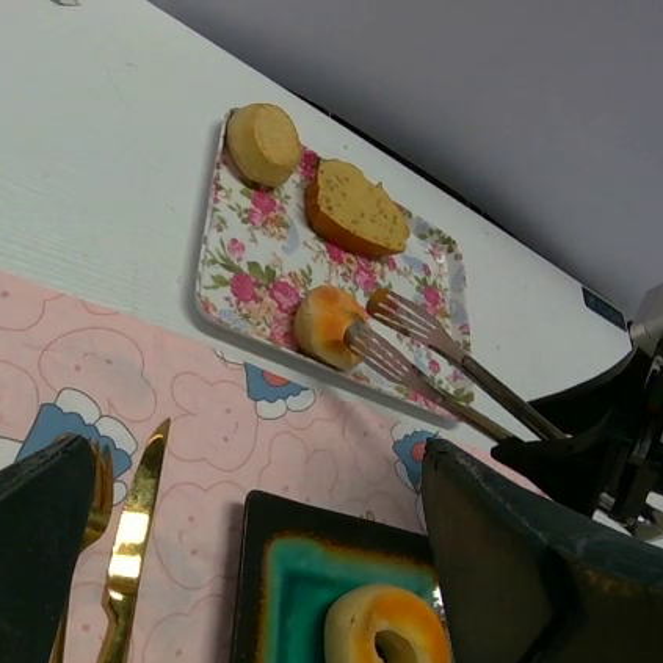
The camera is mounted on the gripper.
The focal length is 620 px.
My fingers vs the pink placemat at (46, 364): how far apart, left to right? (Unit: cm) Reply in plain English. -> The horizontal offset in the image from the tool tip to the pink placemat at (46, 364) is 13.3 cm to the left.
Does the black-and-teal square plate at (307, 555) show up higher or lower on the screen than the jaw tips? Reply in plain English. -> In the picture, the black-and-teal square plate at (307, 555) appears lower than the jaw tips.
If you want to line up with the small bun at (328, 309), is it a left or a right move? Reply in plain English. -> The small bun at (328, 309) is positioned to the gripper's right.
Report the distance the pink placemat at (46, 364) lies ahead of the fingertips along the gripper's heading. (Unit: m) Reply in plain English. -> In the gripper's forward direction, the gap from the tips to the pink placemat at (46, 364) measures 0.157 m.
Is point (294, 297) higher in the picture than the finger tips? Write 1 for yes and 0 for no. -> 1.
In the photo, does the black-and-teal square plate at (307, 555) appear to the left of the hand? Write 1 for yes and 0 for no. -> 0
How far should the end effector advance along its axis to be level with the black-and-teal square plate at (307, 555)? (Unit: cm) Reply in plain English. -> The approach depth from the fingertips to the black-and-teal square plate at (307, 555) is about 8.9 cm.
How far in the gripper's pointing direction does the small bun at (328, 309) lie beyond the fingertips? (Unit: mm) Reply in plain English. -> Projected onto the approach axis, the distance from the fingertips to the small bun at (328, 309) comes to 259 mm.
